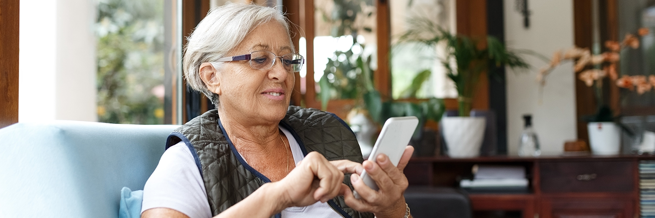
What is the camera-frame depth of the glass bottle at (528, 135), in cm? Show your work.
Edges: (529, 114), (529, 156)
Actual span across the view ≈ 22.5 cm
Span in pixels = 156 − 114 = 42 px
Focal length ≈ 490 px
Distance = focal length × actual span / span in pixels = 490 × 22.5 / 42 = 262.5 cm
